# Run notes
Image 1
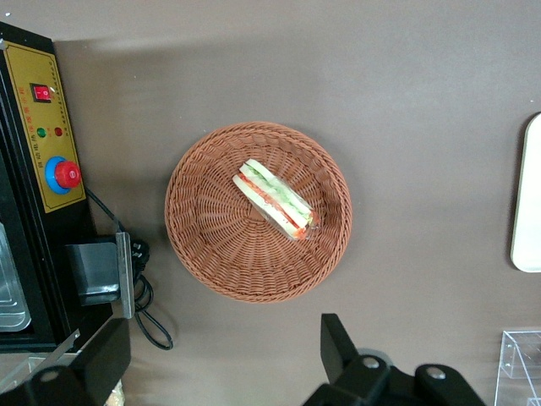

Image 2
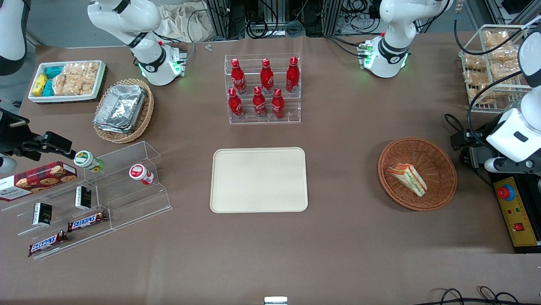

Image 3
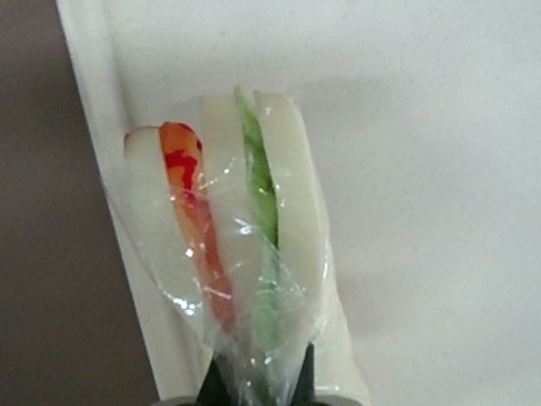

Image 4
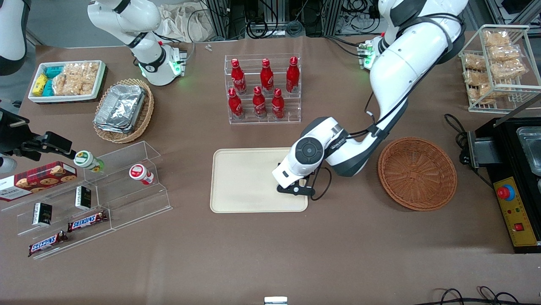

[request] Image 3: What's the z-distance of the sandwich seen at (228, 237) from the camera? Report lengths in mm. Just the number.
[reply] 134
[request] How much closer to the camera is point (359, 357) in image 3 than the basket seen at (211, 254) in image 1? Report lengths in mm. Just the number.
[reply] 332
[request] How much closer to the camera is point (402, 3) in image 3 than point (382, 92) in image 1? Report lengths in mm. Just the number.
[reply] 309
